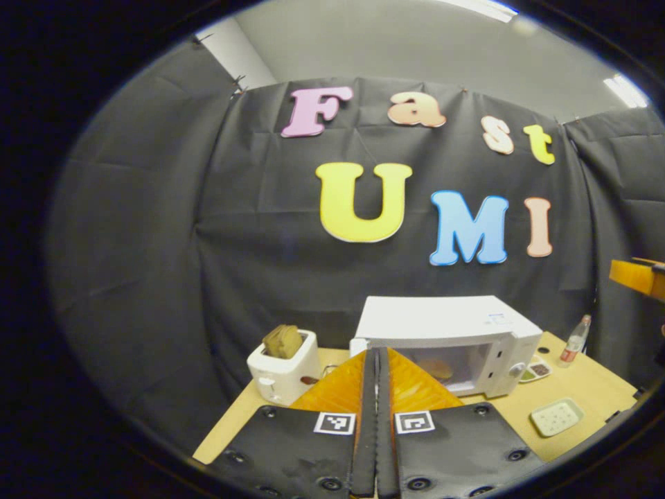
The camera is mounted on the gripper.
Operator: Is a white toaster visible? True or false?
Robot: true
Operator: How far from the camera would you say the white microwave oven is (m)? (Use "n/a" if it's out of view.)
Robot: approximately 0.364 m
